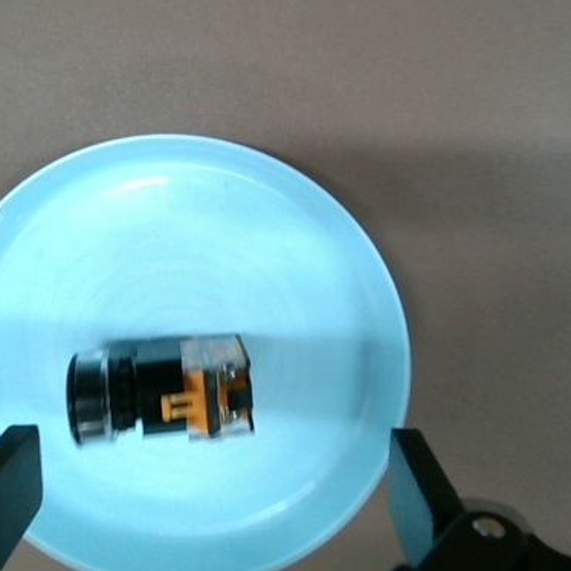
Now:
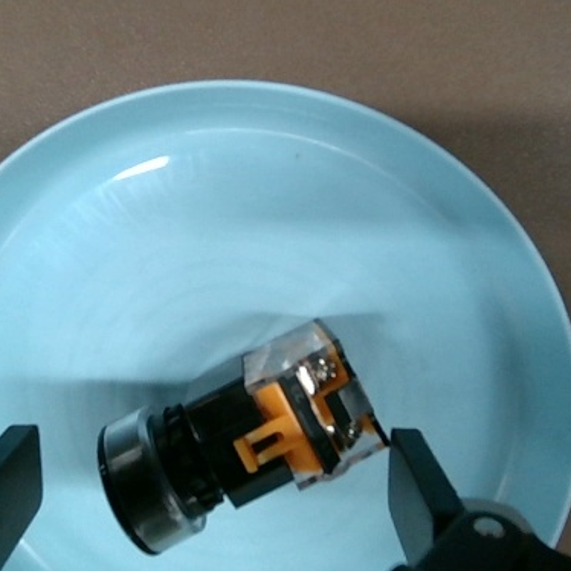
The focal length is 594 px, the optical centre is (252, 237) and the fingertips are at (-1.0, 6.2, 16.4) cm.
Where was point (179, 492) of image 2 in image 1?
[113, 413]
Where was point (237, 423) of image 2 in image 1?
[167, 384]
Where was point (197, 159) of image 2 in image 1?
[156, 184]
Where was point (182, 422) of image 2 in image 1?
[129, 365]
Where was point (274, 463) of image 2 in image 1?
[180, 419]
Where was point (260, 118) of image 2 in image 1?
[201, 158]
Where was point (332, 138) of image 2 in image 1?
[250, 174]
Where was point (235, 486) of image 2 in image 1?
[150, 422]
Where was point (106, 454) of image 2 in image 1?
[75, 372]
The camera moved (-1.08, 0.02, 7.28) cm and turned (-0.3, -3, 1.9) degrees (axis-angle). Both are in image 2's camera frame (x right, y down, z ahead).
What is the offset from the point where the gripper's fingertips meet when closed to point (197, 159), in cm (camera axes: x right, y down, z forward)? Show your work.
In image 1: (156, 184)
Lens distortion: small
Corrected for the turn = (156, 184) rotated by (0.3, 3, -1.9) degrees = (186, 184)
Shift in y = 184 − 159 = 25 px
Pixels from centre = 184 − 237 = -53 px
Depth = (focal length × move down − pixels from centre × move ahead) ÷ shift = (594 × 0.02 − (-53) × 7.28) ÷ 25 = (11.88 − (-385.84)) ÷ 25 = 397.72 ÷ 25 = 15.9 cm
Right of the camera = (x − centre x) × depth ÷ focal length = (197 − 252) × 15.9 ÷ 594 = -1.5 cm
Down from the camera = (y − centre y) × depth ÷ focal length = (159 − 237) × 15.9 ÷ 594 = -2.1 cm
Offset = (right, down, depth) − fingertips = (-1.5, -2.1, 15.9) − (-1.0, 6.2, 16.4) = (-0.5, -8.3, -0.5) cm
Would the fingertips close on that exact spot? no
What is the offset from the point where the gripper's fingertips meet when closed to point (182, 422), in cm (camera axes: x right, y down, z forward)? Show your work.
In image 1: (129, 365)
Lens distortion: small
Corrected for the turn = (129, 365) rotated by (0.3, 3, -1.9) degrees = (165, 364)
Shift in y = 364 − 422 = -58 px
Pixels from centre = 364 − 237 = 127 px
Depth = (focal length × move down − pixels from centre × move ahead) ÷ shift = (594 × 0.02 − 127 × 7.28) ÷ (-58) = (11.88 − 924.56) ÷ (-58) = -912.68 ÷ (-58) = 15.7 cm
Right of the camera = (x − centre x) × depth ÷ focal length = (182 − 252) × 15.7 ÷ 594 = -1.9 cm
Down from the camera = (y − centre y) × depth ÷ focal length = (422 − 237) × 15.7 ÷ 594 = 4.9 cm
Offset = (right, down, depth) − fingertips = (-1.9, 4.9, 15.7) − (-1.0, 6.2, 16.4) = (-0.9, -1.3, -0.7) cm
Would the fingertips close on that exact spot? maybe
